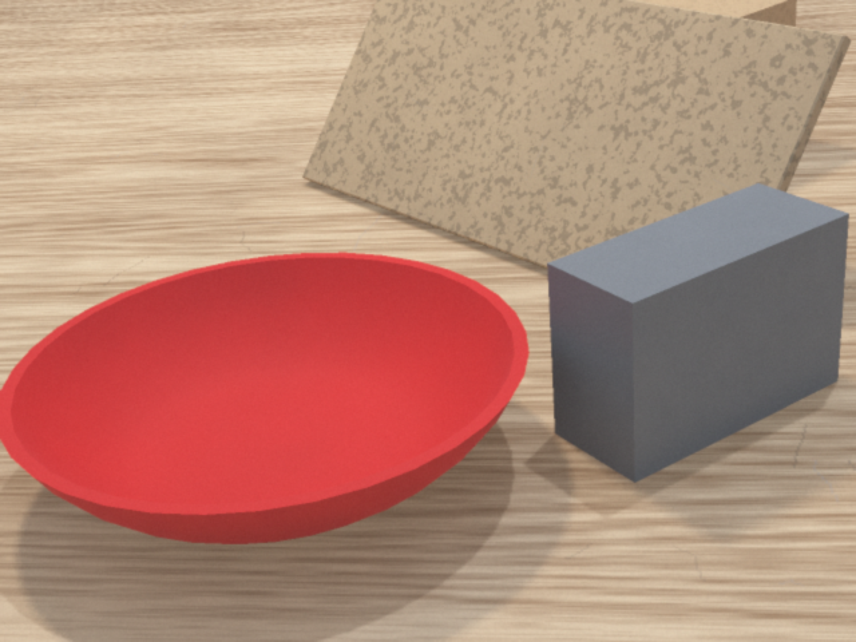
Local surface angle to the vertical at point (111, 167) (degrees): 90°
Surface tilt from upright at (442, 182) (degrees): 37°
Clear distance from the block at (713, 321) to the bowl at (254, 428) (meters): 0.005 m
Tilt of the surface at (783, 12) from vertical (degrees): 0°
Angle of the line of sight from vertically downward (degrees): 63°
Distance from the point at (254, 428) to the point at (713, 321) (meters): 0.102 m
